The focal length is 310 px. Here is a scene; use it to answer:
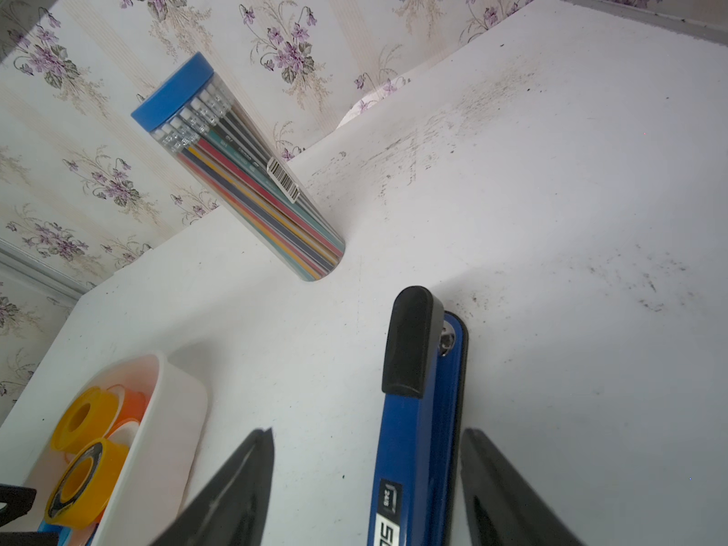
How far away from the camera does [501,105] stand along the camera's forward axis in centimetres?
35.7

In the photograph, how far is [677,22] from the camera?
372mm

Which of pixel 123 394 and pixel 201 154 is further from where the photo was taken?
pixel 123 394

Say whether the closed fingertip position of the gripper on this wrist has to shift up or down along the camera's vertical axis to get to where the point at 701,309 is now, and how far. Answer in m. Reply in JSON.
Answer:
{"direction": "up", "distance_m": 0.032}

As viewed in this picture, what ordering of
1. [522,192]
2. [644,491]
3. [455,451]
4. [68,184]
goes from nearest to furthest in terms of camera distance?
[644,491] < [455,451] < [522,192] < [68,184]

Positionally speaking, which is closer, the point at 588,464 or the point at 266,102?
the point at 588,464

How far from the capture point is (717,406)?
0.485ft

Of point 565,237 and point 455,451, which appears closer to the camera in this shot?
point 455,451

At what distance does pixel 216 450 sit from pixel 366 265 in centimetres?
21.4

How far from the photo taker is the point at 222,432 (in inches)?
11.32

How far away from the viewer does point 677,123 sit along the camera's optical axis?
0.780 ft

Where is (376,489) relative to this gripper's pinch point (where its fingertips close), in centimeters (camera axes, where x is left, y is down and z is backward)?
(-0.7, 5.4, -6.4)

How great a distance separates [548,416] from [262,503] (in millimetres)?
162

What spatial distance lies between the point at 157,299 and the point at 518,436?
0.565 metres

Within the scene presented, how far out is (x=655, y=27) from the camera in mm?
309

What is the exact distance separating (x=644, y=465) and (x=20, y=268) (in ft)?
3.564

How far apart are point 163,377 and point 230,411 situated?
0.068m

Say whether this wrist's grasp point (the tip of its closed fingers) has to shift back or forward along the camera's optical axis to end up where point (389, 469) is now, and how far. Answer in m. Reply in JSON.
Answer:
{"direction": "forward", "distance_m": 0.065}

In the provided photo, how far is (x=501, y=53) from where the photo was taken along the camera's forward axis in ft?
1.385

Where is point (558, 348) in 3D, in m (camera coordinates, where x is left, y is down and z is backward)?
(-0.121, 0.044, -0.193)

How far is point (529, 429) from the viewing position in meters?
0.178

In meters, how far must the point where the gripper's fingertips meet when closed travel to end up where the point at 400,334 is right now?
0.093

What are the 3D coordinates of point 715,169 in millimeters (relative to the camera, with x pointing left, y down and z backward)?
(-234, -65, -206)

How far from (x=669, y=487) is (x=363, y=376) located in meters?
0.175

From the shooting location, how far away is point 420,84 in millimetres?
490

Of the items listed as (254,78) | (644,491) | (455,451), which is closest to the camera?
(644,491)

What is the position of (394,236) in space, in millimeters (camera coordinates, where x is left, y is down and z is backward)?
(-32, -35, -320)
